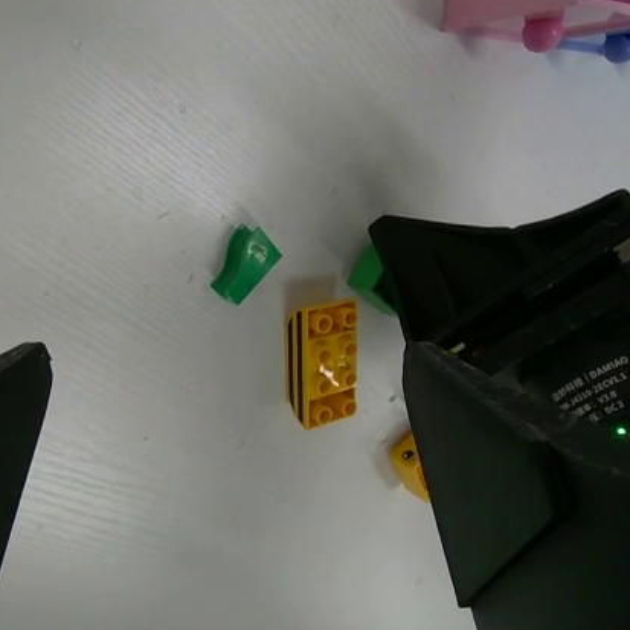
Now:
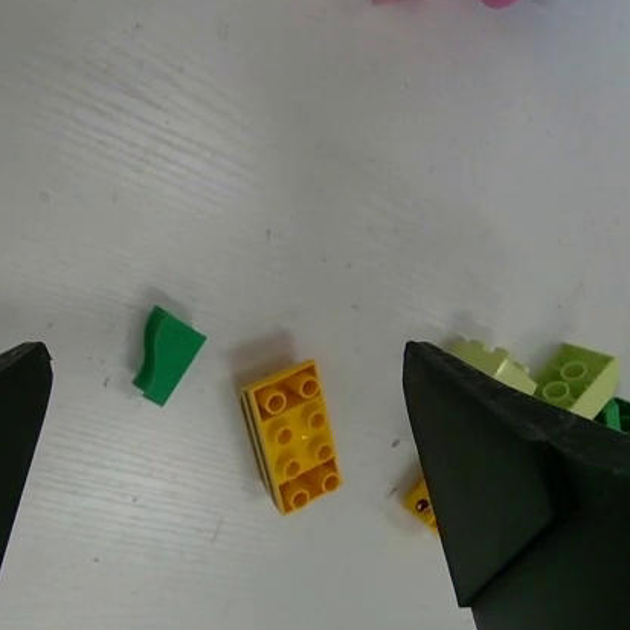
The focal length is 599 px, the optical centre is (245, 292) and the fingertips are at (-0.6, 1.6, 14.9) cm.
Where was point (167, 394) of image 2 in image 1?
[241, 297]
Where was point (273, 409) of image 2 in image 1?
[321, 329]
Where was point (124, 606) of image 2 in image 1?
[157, 488]
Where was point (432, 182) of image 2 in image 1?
[458, 180]
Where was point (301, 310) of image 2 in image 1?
[348, 257]
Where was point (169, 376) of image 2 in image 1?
[245, 283]
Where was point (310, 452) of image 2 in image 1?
[339, 376]
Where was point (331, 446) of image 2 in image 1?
[355, 376]
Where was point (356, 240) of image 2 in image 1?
[397, 212]
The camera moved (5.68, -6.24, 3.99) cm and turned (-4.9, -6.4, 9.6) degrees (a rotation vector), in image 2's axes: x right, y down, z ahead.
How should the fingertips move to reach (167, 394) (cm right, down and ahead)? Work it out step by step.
In image 1: (241, 297)
Lens distortion: small
Without the rotation = (241, 297) rotated by (4.9, 6.4, -9.6) degrees = (305, 241)
Shift in y = 241 - 394 = -153 px
Pixels from centre = 241 - 292 = -51 px
Depth = (focal length * move down - pixels from centre * move ahead) / shift = (599 * (-6.24) - (-51) * 3.99) / (-153) = (-3737.76 - (-203.49)) / (-153) = -3534.27 / (-153) = 23.1 cm
Right of the camera = (x - centre x) * depth / focal length = (167 - 245) * 23.1 / 599 = -3.0 cm
Down from the camera = (y - centre y) * depth / focal length = (394 - 292) * 23.1 / 599 = 3.9 cm
From the fingertips = (right, down, depth) - fingertips = (-3.0, 3.9, 23.1) - (-0.6, 1.6, 14.9) = (-2.4, 2.3, 8.2) cm
Between the fingers? no
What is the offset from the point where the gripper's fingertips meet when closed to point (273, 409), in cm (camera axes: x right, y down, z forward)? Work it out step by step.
In image 1: (321, 329)
Lens distortion: small
Without the rotation = (321, 329) rotated by (4.9, 6.4, -9.6) degrees = (391, 259)
Shift in y = 259 - 409 = -150 px
Pixels from centre = 259 - 292 = -33 px
Depth = (focal length * move down - pixels from centre * move ahead) / shift = (599 * (-6.24) - (-33) * 3.99) / (-150) = (-3737.76 - (-131.67)) / (-150) = -3606.09 / (-150) = 24.0 cm
Right of the camera = (x - centre x) * depth / focal length = (273 - 245) * 24.0 / 599 = 1.1 cm
Down from the camera = (y - centre y) * depth / focal length = (409 - 292) * 24.0 / 599 = 4.7 cm
From the fingertips = (right, down, depth) - fingertips = (1.1, 4.7, 24.0) - (-0.6, 1.6, 14.9) = (1.7, 3.1, 9.1) cm
Between the fingers? no
